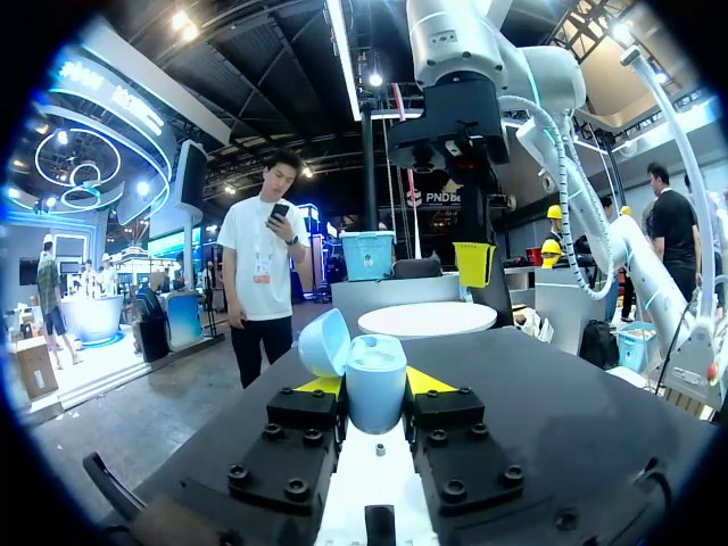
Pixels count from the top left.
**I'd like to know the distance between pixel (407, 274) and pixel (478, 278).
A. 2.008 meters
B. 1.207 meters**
B

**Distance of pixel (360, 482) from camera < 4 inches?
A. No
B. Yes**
A

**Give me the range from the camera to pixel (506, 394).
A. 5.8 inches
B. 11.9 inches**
B

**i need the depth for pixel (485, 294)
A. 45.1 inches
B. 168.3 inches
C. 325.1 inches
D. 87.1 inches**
A

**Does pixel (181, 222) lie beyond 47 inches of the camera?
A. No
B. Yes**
B

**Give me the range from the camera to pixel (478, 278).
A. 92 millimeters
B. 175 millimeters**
B

